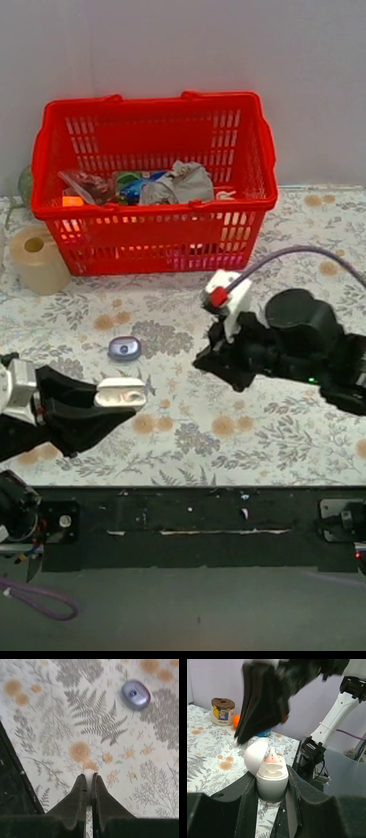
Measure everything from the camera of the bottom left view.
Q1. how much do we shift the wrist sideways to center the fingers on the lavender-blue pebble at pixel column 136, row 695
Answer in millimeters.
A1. right: 84 mm

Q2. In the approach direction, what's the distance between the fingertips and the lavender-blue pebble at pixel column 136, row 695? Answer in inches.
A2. 10.3 in

